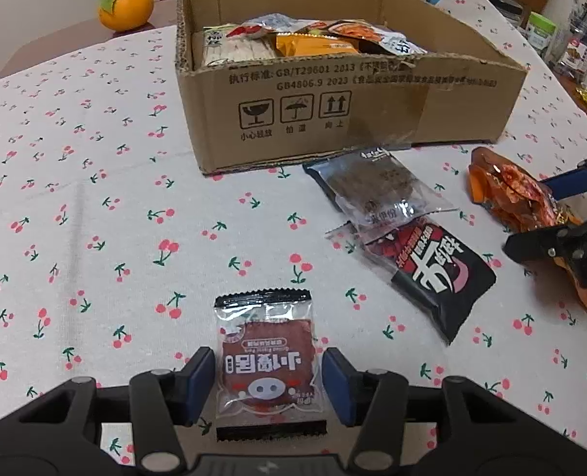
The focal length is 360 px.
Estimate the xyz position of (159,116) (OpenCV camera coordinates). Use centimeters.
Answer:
(-10.9, -10.4, 27.6)

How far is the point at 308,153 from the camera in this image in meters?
0.24

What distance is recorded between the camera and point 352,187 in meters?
0.20

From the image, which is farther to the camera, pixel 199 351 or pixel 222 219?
pixel 222 219

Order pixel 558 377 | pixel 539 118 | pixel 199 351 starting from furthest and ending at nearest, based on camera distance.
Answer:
1. pixel 539 118
2. pixel 558 377
3. pixel 199 351

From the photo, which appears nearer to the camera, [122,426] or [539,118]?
[122,426]

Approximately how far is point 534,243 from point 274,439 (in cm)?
17.8

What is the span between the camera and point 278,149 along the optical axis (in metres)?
0.23

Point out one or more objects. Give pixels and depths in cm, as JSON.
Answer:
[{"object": "box", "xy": [367, 104], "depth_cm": 21.5}, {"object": "small red packet", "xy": [267, 370], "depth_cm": 14.2}, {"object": "black packet", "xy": [433, 274], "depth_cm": 17.5}, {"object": "orange fruit", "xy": [126, 3], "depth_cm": 37.7}, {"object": "cherry-print tablecloth", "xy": [76, 234], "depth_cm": 20.1}]

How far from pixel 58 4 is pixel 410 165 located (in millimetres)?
1294

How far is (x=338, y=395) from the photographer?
11.1cm

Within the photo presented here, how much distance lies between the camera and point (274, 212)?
216 mm

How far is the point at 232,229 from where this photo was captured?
8.16 inches

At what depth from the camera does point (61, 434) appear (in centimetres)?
5.5

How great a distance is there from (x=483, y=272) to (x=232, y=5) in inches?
14.53

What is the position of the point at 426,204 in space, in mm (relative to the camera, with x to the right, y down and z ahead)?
(71, -19, 183)

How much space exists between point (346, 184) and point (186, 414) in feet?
0.50

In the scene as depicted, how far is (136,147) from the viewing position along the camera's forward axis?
0.25 meters
